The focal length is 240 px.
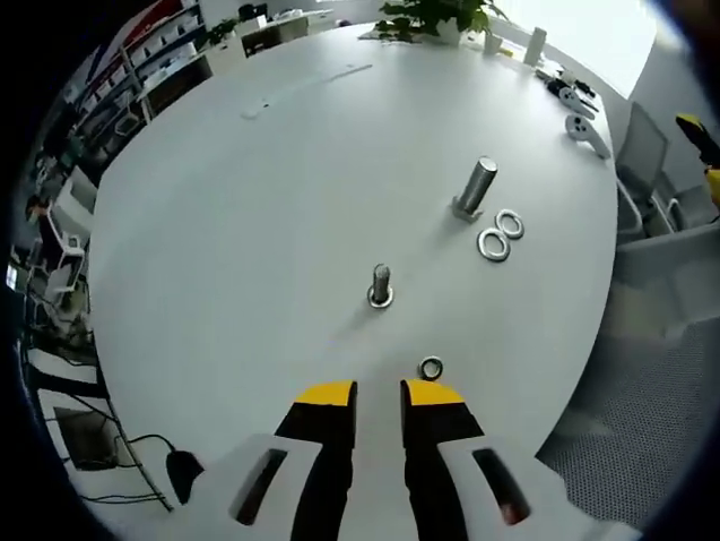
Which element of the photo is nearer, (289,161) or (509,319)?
(509,319)

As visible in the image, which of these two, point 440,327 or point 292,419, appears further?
point 440,327

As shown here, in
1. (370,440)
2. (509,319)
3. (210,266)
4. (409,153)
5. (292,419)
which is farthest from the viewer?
(409,153)

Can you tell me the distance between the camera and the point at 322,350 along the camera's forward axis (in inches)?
6.95

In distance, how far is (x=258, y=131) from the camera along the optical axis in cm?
29.6

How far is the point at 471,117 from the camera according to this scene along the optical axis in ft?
0.943

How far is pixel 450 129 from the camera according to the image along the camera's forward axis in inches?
10.68

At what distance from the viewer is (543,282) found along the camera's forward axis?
0.183 m

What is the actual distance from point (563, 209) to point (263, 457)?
357mm

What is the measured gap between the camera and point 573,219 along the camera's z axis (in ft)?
0.688

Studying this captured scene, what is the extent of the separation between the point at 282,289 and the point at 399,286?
99 millimetres

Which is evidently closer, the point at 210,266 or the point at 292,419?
the point at 292,419

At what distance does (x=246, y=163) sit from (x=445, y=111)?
298mm

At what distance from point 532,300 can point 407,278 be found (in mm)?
122

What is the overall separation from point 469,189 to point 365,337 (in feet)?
0.496

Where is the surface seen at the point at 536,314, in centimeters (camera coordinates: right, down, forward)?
(16.0, 3.9, 17.2)

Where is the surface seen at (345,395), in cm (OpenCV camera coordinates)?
(-0.7, 5.2, 9.0)

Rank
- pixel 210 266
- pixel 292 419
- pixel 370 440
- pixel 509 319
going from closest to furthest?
1. pixel 292 419
2. pixel 370 440
3. pixel 509 319
4. pixel 210 266

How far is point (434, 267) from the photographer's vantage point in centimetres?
19.6

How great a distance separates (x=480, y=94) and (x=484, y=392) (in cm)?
49.3

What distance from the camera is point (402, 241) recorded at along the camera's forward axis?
0.679 feet

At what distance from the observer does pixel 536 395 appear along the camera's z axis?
0.476 feet

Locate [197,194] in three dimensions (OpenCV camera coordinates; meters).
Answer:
(-0.221, -0.103, 0.257)
